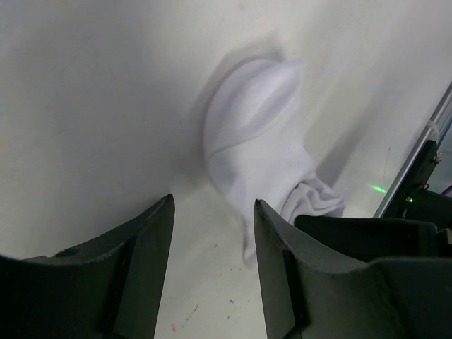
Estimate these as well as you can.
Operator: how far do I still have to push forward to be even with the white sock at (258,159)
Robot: 1.6 inches
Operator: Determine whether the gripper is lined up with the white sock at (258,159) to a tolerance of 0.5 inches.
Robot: no
